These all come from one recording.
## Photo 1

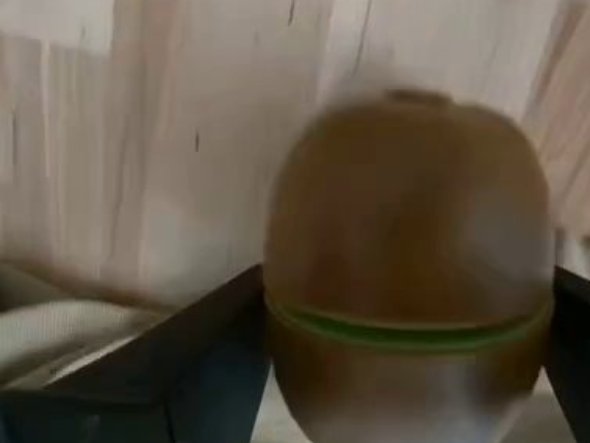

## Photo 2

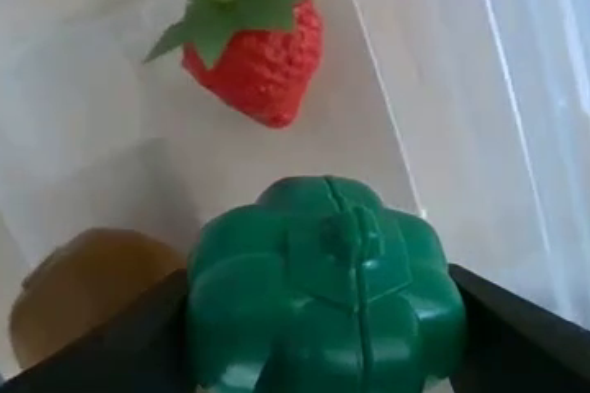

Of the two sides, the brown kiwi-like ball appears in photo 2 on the left.
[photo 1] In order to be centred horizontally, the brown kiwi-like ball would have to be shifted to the left.
